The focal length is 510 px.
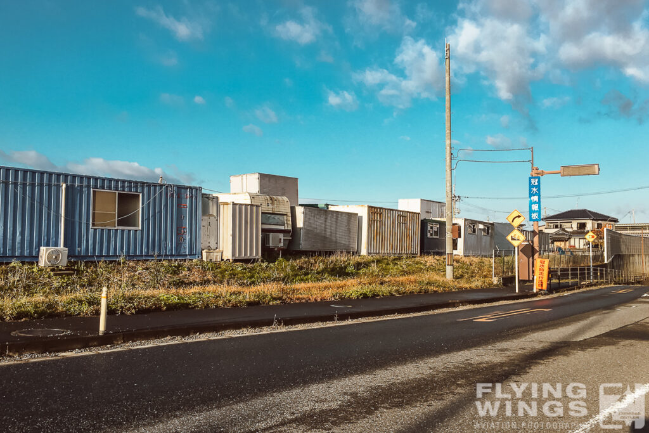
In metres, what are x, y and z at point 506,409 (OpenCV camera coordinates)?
(1.71, 1.82, 4.78)

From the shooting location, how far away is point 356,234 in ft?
96.6

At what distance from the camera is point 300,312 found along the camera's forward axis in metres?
11.1

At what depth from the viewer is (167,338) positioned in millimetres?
8305

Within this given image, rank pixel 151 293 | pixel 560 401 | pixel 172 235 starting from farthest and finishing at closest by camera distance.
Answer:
pixel 172 235
pixel 151 293
pixel 560 401

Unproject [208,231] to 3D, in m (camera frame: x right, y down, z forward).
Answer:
(-4.73, 0.59, 20.64)

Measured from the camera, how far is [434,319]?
11477mm

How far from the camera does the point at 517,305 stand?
1516 centimetres

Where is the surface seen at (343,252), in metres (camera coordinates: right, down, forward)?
(1.08, 1.97, 28.27)

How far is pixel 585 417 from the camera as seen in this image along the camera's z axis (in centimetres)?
458

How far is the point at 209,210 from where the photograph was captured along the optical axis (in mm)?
20797

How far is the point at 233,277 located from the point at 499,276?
12851mm

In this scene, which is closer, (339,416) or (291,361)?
(339,416)

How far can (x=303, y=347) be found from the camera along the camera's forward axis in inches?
305

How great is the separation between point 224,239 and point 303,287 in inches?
272

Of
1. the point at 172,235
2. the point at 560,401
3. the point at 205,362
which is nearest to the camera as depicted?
the point at 560,401

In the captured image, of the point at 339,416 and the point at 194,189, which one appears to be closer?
the point at 339,416

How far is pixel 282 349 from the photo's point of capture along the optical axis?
24.8 ft

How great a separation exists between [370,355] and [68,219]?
13039mm

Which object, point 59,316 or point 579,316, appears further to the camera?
point 579,316

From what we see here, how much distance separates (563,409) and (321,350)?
140 inches

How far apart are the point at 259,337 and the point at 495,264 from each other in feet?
86.6

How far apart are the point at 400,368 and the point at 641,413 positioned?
103 inches
